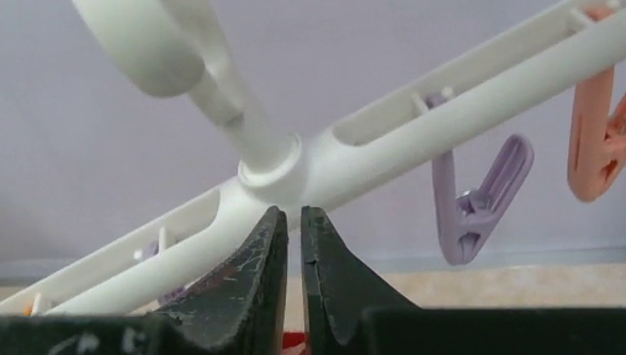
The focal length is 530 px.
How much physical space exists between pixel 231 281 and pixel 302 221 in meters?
0.041

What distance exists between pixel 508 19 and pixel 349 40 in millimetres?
150

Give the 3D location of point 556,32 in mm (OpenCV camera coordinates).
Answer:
(70, -42, 151)

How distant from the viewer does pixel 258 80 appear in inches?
22.35

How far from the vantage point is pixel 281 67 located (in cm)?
55.3

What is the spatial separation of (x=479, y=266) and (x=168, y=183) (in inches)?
16.26

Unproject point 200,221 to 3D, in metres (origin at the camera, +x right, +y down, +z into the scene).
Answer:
(-0.038, 0.014, 0.180)

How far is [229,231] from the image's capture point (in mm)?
170

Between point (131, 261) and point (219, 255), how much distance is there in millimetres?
35

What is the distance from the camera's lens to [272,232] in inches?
4.74

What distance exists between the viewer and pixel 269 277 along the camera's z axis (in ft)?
0.306

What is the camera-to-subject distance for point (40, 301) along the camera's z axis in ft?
0.633

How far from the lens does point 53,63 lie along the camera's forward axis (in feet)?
1.894

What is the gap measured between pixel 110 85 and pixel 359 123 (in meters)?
0.502

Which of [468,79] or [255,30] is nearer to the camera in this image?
[468,79]

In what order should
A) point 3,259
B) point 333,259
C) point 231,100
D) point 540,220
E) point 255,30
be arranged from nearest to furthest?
point 333,259 → point 231,100 → point 255,30 → point 540,220 → point 3,259

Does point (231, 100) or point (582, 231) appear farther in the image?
point (582, 231)

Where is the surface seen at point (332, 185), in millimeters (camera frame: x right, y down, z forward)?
(6, 2, 160)

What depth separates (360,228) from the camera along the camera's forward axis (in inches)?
27.83

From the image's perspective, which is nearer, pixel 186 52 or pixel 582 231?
pixel 186 52

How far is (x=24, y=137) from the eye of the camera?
660mm

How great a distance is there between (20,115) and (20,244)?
26.7cm

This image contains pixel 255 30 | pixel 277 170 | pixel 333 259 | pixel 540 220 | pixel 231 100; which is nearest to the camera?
pixel 333 259
